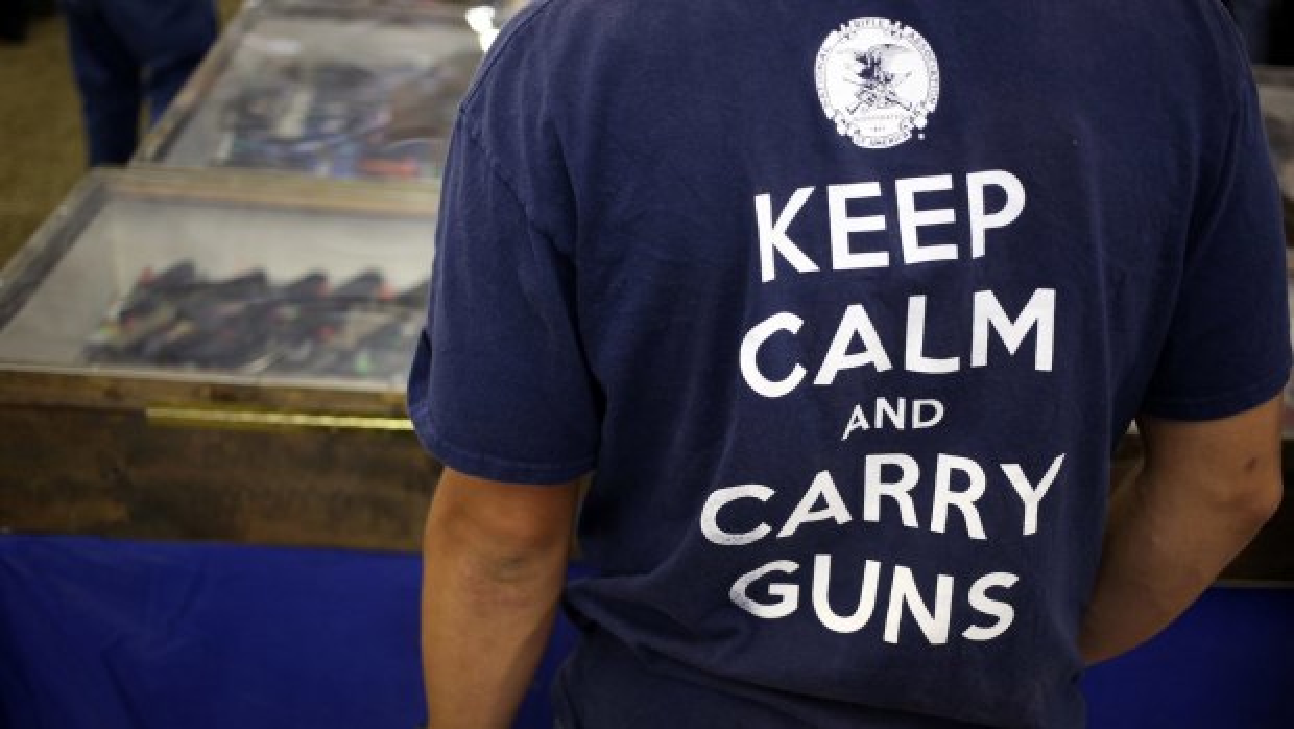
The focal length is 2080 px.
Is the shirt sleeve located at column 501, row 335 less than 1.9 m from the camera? yes
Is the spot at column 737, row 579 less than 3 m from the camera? yes
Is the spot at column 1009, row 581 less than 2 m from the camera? yes
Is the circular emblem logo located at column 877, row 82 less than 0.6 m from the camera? no
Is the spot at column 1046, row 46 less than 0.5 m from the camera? no
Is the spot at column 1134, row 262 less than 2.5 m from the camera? yes
